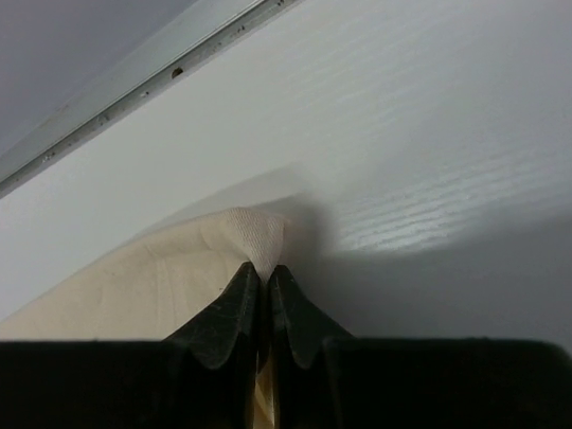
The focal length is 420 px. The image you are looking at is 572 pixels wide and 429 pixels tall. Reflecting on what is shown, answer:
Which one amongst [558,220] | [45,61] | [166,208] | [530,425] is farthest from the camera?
[45,61]

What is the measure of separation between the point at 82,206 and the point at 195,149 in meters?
0.094

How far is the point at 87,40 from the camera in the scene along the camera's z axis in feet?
0.649

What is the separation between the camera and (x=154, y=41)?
7.71 inches

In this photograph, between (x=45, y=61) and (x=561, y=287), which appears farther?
(x=45, y=61)

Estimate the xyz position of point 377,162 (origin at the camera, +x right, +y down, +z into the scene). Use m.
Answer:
(0.028, -0.016, 0.129)

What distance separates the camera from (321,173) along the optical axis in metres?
0.139

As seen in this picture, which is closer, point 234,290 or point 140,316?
point 234,290

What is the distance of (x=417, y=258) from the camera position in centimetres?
12.3

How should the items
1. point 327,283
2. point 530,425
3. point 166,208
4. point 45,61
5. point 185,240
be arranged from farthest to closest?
1. point 45,61
2. point 166,208
3. point 185,240
4. point 327,283
5. point 530,425

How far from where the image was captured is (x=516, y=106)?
0.108 m

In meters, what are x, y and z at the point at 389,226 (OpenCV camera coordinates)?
(0.031, 0.004, 0.128)

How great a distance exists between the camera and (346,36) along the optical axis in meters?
0.133

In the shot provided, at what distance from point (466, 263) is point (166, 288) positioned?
118 millimetres

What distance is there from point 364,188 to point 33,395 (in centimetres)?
11.2

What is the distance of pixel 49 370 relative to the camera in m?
0.031

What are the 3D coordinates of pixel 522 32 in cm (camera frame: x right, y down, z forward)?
(5.9, -4.6, 10.7)

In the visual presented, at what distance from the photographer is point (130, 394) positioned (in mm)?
31

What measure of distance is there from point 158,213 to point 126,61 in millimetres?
83

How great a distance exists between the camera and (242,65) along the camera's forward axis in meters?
0.157

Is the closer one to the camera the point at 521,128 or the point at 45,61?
the point at 521,128

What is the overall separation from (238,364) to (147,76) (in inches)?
6.83

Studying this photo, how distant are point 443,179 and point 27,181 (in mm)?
260
